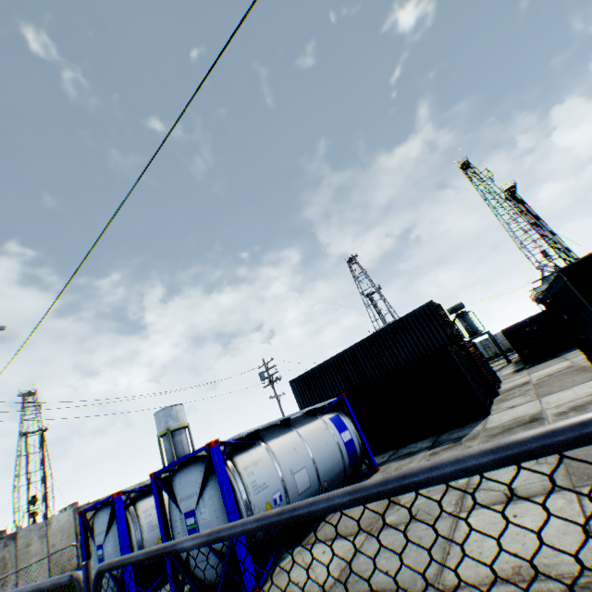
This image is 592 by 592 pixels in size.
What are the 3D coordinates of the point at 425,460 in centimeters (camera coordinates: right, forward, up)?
(430, 980, -544)

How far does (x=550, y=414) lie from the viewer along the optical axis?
28.4 feet

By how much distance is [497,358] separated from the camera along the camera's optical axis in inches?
1829

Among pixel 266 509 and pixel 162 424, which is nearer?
pixel 266 509

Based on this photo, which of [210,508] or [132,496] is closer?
[210,508]

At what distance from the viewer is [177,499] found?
24.8 feet

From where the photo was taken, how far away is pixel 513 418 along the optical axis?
998cm

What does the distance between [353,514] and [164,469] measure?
5.19 metres

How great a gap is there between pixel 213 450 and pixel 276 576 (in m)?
2.88

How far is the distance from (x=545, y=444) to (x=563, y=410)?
35.7 ft

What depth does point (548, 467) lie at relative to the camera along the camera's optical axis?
570cm

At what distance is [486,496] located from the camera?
568 centimetres

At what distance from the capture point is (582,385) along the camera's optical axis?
33.6ft

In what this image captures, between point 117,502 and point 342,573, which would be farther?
point 117,502

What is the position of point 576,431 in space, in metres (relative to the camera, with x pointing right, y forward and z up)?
(0.73, 0.77, -0.35)

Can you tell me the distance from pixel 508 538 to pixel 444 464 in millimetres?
5084

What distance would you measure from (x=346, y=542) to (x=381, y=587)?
7.44 feet

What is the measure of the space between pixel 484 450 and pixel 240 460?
7.80 meters

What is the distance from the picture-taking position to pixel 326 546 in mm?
6707

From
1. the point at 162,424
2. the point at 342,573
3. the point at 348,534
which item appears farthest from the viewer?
the point at 162,424

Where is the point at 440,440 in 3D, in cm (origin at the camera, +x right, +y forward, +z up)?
(561, 1146, -561)

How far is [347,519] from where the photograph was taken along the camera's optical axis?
25.4ft

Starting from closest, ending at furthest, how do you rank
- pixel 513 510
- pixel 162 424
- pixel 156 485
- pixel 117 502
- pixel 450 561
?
pixel 450 561
pixel 513 510
pixel 156 485
pixel 117 502
pixel 162 424
